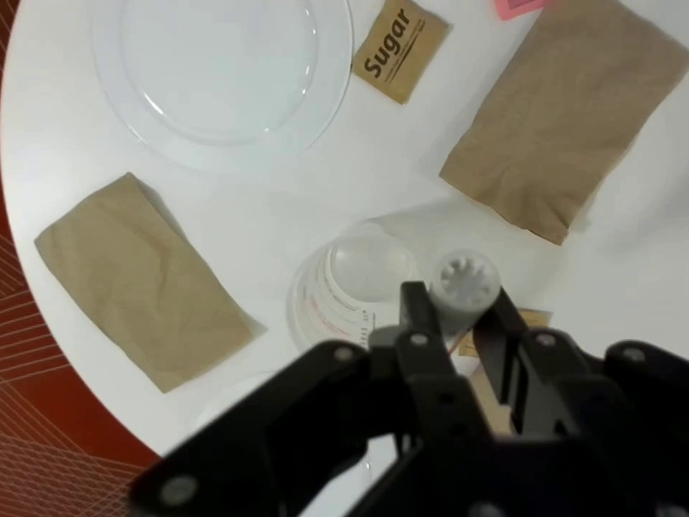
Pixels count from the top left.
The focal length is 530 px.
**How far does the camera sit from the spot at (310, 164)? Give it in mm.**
390 millimetres.

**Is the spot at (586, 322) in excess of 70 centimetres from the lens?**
No.

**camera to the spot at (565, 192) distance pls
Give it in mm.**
376 millimetres.

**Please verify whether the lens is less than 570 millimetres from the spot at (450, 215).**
Yes.

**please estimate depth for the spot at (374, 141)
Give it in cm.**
38.3 centimetres.

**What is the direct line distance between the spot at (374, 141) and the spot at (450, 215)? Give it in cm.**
7.9 centimetres.

